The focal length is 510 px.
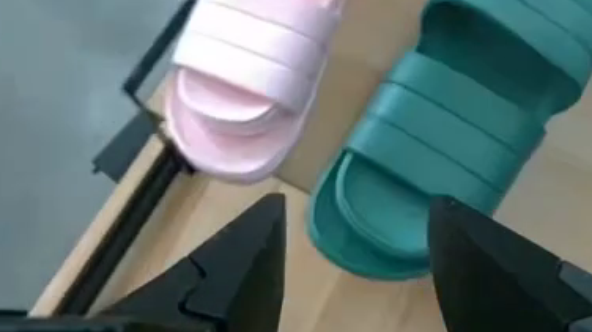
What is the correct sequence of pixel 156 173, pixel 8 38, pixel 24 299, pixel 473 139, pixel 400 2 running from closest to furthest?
pixel 473 139 < pixel 400 2 < pixel 156 173 < pixel 24 299 < pixel 8 38

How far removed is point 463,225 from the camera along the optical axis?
0.286ft

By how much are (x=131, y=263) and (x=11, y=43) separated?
1.34m

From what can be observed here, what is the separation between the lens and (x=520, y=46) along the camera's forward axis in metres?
0.28

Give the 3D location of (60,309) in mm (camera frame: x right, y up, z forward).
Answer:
(-203, -123, 459)

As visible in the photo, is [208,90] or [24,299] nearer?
[208,90]

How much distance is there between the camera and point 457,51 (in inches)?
11.57

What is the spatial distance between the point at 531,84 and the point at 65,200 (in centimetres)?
133.1

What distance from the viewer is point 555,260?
2.94 inches

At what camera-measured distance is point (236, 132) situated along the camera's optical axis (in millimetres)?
322

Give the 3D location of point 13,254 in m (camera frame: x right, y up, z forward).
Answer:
(-0.716, -0.221, 1.341)

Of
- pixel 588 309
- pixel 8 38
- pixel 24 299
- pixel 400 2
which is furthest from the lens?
pixel 8 38

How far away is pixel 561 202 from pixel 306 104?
18.0cm

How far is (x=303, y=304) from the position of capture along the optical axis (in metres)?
0.46

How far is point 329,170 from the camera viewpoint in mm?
307

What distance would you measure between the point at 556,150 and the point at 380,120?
0.14 meters

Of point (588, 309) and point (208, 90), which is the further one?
point (208, 90)

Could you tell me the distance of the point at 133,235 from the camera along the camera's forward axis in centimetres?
48.2

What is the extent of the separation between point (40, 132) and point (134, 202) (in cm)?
111.1

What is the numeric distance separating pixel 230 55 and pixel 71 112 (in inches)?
50.60

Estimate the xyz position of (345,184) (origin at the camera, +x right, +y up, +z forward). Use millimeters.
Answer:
(29, -10, 295)

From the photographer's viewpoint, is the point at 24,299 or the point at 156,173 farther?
the point at 24,299

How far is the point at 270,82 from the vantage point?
309mm
